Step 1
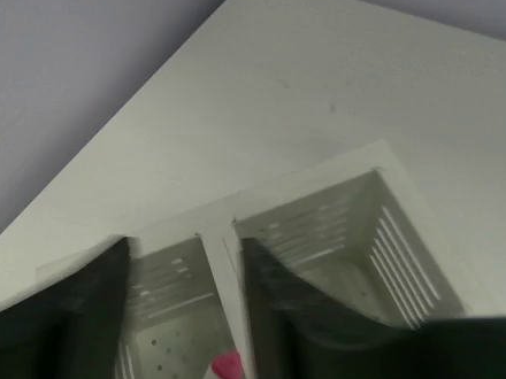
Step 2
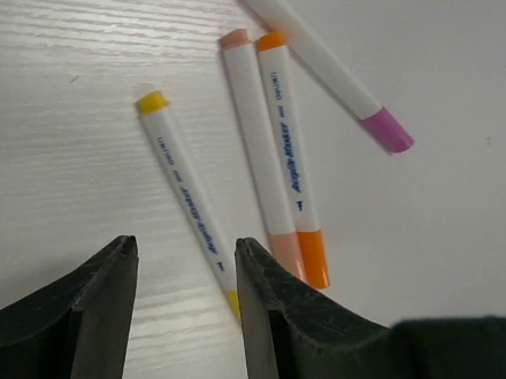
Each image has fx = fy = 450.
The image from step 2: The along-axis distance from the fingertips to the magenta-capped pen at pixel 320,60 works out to 9.9 cm.
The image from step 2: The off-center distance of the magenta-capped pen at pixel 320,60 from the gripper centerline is 6.1 cm right.
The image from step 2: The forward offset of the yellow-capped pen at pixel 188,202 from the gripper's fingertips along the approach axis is 3.6 cm.
